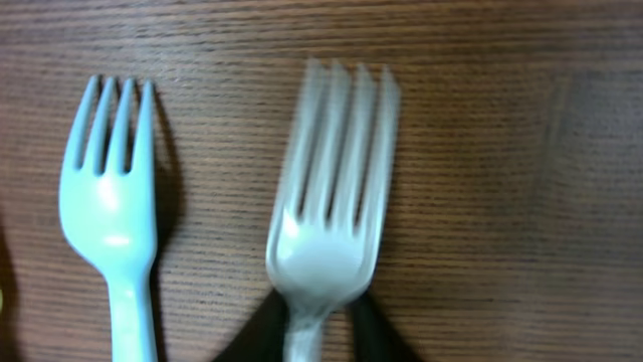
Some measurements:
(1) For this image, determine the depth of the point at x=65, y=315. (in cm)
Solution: Maybe 10.6 centimeters.
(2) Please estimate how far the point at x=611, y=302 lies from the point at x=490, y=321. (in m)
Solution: roughly 0.034 meters
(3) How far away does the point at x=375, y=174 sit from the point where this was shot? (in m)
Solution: Close to 0.087 meters.
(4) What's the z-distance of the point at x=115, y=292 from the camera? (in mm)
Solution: It's 97 millimeters away.
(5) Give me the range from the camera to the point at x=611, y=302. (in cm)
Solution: Approximately 9.4 centimeters.
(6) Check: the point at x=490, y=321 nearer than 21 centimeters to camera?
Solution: Yes.
